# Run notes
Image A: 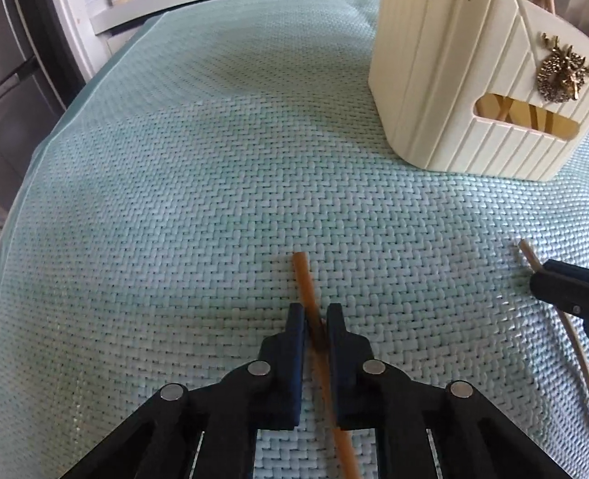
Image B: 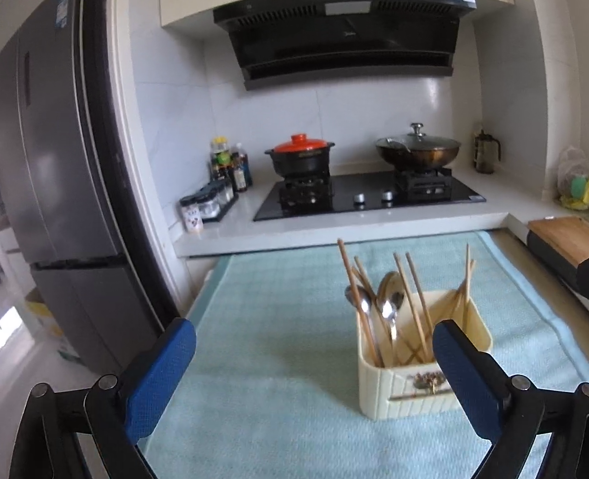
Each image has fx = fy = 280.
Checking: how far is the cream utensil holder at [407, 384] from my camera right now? 27.5 cm.
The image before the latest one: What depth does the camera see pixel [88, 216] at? 16.4 cm.
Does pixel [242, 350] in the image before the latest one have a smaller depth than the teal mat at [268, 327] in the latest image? Yes.
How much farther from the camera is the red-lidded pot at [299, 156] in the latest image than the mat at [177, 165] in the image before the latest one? 73.7 cm.
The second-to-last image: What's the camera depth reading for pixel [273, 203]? 16.0 cm.
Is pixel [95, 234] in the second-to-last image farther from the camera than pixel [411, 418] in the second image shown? No.
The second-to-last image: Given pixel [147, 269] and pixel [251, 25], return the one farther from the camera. Pixel [251, 25].
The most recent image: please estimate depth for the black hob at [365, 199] 89.6 cm.
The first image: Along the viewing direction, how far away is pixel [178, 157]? 18.3 cm.
